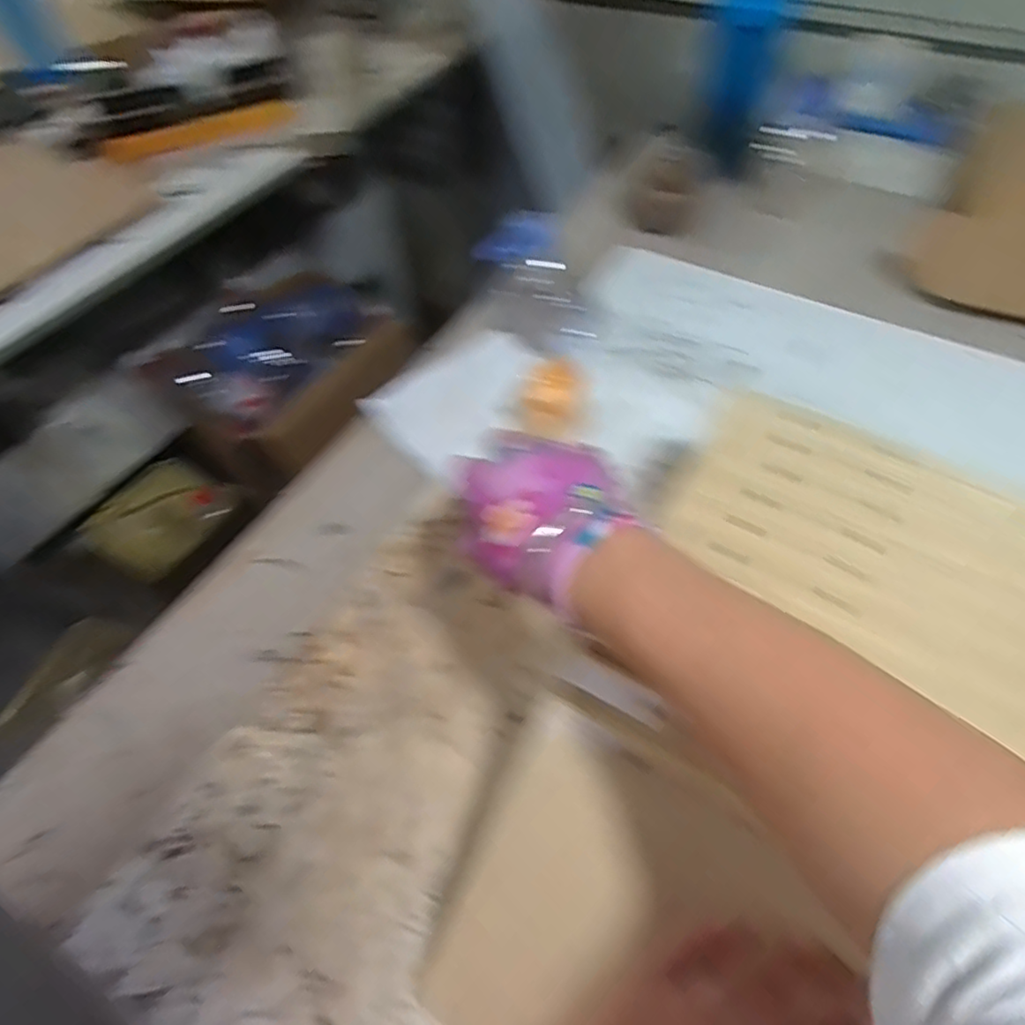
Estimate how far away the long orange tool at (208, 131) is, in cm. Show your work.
Edge pixels: (99, 155), (294, 110)
Real size across the line of sight: about 33.7 cm
Apparent size = sqrt((294 - 99)^2 + (155 - 110)^2) = 200 px
Focal length: about 640 px
Depth = focal length * real size / apparent size = 640 * 33.7 / 200 = 107.8 cm
